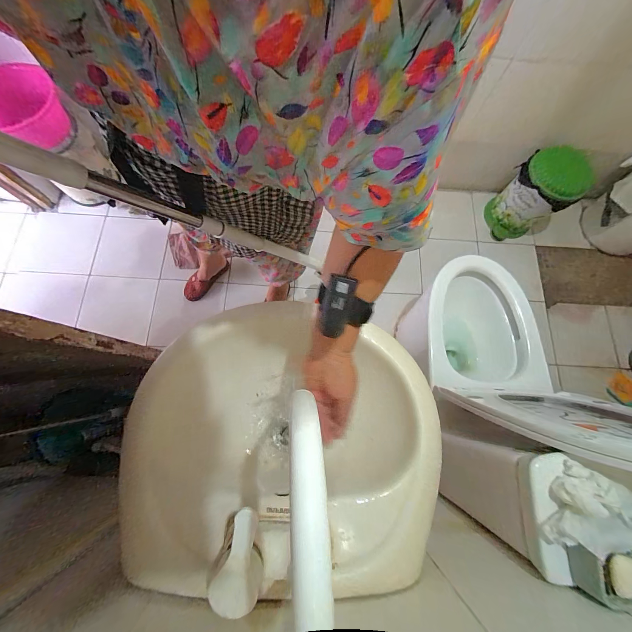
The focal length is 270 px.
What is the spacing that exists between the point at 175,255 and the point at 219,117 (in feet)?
3.763

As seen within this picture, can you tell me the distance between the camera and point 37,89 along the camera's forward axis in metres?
0.890

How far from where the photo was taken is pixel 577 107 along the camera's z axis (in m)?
1.102

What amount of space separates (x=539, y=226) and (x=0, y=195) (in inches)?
99.06

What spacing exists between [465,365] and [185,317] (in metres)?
1.108

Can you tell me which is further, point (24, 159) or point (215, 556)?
point (215, 556)

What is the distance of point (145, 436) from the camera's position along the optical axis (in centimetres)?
41.2

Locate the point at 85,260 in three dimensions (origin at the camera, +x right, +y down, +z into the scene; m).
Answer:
(-0.997, -0.239, 1.185)

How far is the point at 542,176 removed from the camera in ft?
3.703

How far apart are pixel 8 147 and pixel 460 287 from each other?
3.629 ft

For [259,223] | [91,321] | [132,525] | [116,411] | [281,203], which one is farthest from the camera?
[91,321]

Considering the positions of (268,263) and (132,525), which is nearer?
(132,525)

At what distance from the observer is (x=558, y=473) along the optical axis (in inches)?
16.58

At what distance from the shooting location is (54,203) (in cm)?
119.7

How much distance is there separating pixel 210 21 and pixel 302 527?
0.281 meters

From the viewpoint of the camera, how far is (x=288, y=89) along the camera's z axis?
18.4cm

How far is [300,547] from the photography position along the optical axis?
0.139m

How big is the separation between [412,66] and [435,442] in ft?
1.538

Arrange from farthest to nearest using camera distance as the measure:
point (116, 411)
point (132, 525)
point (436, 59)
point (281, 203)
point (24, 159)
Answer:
point (116, 411), point (281, 203), point (132, 525), point (24, 159), point (436, 59)

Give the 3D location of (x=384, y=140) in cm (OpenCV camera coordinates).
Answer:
(4.8, -12.4, 19.3)

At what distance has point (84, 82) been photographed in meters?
0.216

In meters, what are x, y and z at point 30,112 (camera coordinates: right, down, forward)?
(-0.928, -0.660, 0.890)

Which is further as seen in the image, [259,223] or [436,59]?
[259,223]
